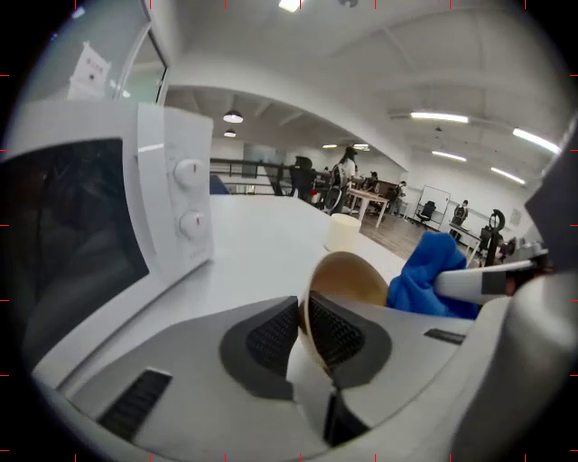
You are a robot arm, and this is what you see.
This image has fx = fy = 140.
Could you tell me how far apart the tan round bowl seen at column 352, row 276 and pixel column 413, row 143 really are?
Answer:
246.8 inches
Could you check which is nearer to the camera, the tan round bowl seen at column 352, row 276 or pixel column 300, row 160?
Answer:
The tan round bowl seen at column 352, row 276
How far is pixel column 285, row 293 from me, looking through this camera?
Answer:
8.2 inches
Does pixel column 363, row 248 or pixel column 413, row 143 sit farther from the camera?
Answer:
Pixel column 413, row 143
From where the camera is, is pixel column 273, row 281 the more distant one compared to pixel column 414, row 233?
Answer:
No
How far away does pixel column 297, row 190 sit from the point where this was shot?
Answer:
75.8 inches
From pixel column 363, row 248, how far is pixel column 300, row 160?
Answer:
67.3 inches
